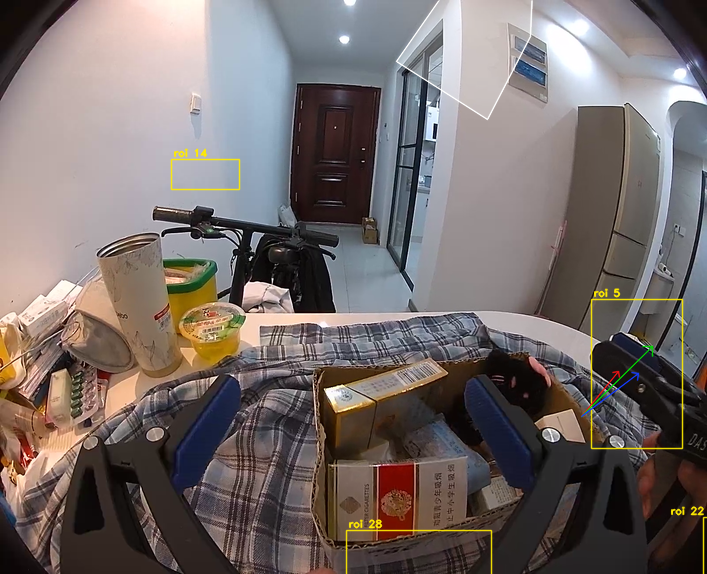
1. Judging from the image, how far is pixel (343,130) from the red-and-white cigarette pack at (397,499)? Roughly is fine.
406 centimeters
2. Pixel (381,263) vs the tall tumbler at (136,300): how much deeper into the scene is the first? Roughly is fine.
258 centimeters
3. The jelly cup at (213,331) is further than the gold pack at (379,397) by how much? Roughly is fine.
13 centimeters
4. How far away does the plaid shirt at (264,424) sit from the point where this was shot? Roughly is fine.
22 centimeters
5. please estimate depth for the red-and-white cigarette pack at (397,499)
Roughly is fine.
13 centimeters
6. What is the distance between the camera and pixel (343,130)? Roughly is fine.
332 centimeters
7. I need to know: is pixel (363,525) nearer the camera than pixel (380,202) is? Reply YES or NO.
YES
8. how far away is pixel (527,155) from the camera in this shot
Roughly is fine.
119 centimeters
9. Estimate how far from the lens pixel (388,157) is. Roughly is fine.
292 centimeters
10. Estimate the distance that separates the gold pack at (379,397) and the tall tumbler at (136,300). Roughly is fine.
26 centimeters
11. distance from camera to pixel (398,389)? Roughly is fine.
17 centimeters
